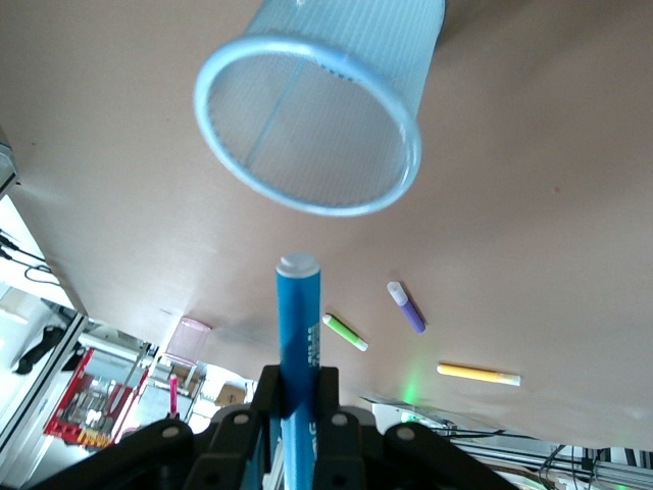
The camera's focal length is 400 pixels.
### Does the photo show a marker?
yes

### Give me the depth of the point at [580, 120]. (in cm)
21.8 centimeters

